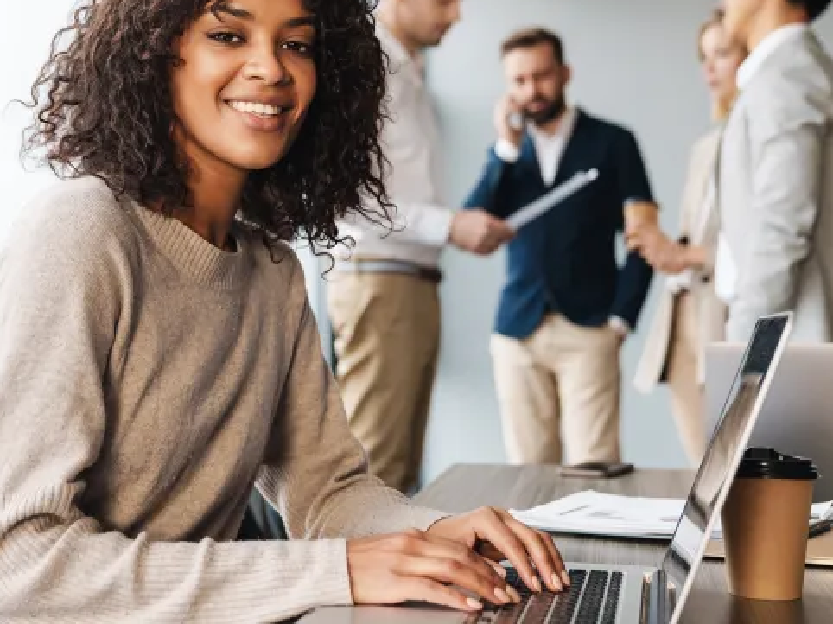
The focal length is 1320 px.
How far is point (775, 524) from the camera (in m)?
1.029
